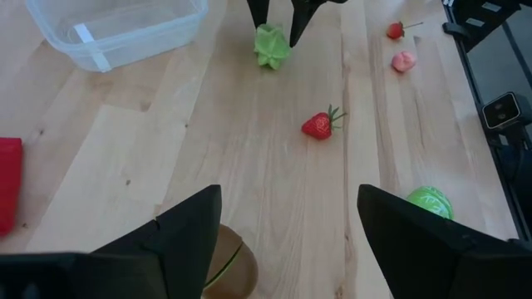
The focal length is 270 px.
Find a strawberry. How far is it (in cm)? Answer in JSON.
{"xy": [317, 128], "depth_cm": 31.3}
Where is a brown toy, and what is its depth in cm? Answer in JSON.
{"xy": [233, 271], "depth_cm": 20.4}
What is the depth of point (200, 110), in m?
0.315
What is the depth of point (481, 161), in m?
0.375
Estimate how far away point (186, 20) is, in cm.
30.8
